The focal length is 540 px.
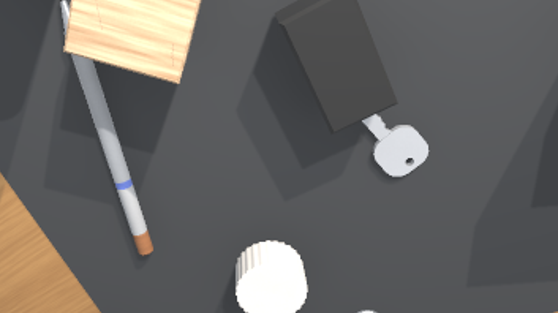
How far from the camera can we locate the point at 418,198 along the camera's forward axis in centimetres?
26.1

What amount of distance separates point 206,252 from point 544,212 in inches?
6.45

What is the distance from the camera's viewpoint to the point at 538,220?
0.890 feet

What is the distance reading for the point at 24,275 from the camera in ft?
0.861

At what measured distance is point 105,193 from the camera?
247 mm

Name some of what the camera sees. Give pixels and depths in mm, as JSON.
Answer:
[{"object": "cap", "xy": [271, 280], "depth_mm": 251}, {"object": "block", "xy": [337, 56], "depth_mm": 205}, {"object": "pen", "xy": [109, 143], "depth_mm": 229}, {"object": "key", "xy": [397, 147], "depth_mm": 246}]

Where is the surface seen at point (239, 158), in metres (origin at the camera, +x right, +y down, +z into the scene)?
(-0.019, 0.001, 0.245)

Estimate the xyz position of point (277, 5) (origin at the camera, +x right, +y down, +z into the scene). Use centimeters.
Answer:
(-0.1, -6.0, 22.0)

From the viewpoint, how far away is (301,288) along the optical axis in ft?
0.834

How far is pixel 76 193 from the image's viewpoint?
246 millimetres

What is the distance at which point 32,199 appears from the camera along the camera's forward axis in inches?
9.65

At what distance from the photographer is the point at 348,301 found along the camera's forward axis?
11.15 inches
